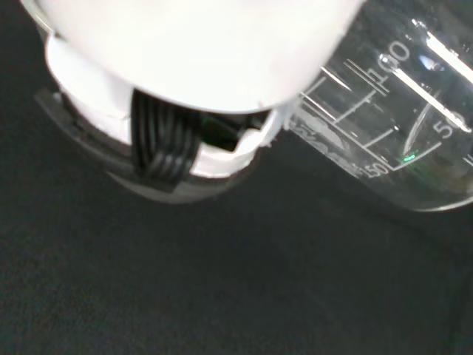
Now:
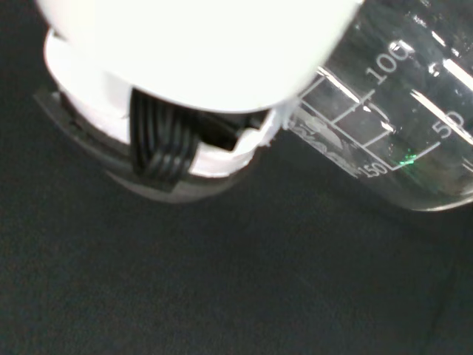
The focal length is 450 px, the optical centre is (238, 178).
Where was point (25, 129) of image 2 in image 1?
[10, 133]
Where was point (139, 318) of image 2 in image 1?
[131, 331]
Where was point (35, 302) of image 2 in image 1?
[19, 314]
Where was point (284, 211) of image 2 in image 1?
[283, 216]
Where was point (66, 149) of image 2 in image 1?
[52, 153]
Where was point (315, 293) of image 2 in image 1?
[321, 304]
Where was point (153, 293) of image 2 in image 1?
[145, 304]
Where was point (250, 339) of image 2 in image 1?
[251, 353]
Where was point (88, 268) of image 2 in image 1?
[76, 277]
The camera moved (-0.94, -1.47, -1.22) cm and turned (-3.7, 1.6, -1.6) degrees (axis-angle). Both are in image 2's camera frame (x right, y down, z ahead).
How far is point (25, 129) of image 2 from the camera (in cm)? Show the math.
In image 1: (10, 133)
Lens distortion: small
Corrected for the turn = (10, 133) rotated by (3.7, -1.6, 1.6) degrees = (-6, 96)
Shift in y = 96 - 129 = -33 px
Pixels from centre = 96 - 178 = -82 px
Depth = (focal length × move down - pixels from centre × move ahead) / shift = (450 × (-1.47) - (-82) × (-1.22)) / (-33) = (-661.5 - 100.04) / (-33) = -761.54 / (-33) = 23.1 cm
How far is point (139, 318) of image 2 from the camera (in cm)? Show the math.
In image 1: (131, 331)
Lens distortion: small
Corrected for the turn = (131, 331) rotated by (3.7, -1.6, 1.6) degrees = (116, 297)
Shift in x = 116 - 139 = -23 px
Pixels from centre = 116 - 238 = -122 px
Depth = (focal length × move right - pixels from centre × move ahead) / shift = (450 × (-0.94) - (-122) × (-1.22)) / (-23) = (-423 - 148.84) / (-23) = -571.84 / (-23) = 24.9 cm
